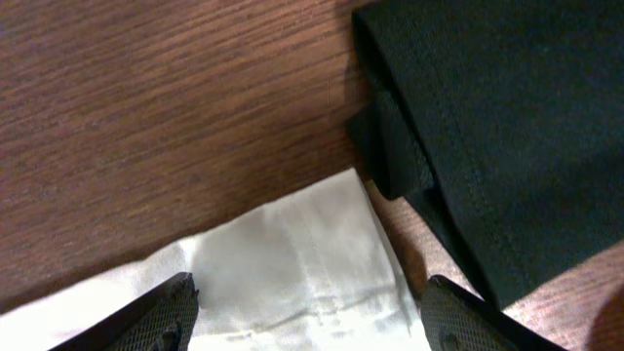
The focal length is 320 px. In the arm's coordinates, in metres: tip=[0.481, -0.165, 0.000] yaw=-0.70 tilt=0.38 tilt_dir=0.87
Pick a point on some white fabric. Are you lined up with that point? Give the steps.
White fabric: at (295, 268)
Going straight down, the gripper lands at: (308, 284)
Offset right in the picture ≈ -0.005 m
Offset up in the picture ≈ 0.005 m
Picture right, in the arm's axes = (cos(yaw), sin(yaw)) = (cos(-0.70), sin(-0.70)) = (0.765, -0.644)
Picture up, in the arm's axes = (-sin(yaw), cos(yaw)) = (0.644, 0.765)
Move = offset right × picture right + offset up × picture up = -0.005 × (0.765, -0.644) + 0.005 × (0.644, 0.765) = (-0.001, 0.007) m
Target = tip + move = (0.481, -0.165) + (-0.001, 0.007) = (0.480, -0.158) m
Length of the move = √((-0.001)² + 0.007²) = 0.007 m
Lined up (within 0.02 m)? 0.007 < 0.02, so yes
